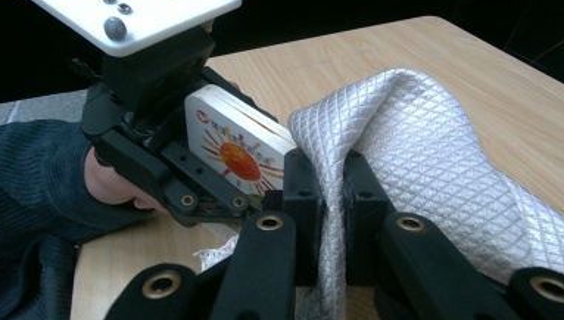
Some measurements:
Input: Depth of the spot at pixel 374,188 from the viewer? Round it.
Output: 8 centimeters.
Input: Depth reading at the block at 236,148? Round it.
Output: 13 centimeters.
Input: Which would the camera see as farther away: the spot at pixel 36,257 or the spot at pixel 488,249?
Output: The spot at pixel 36,257.
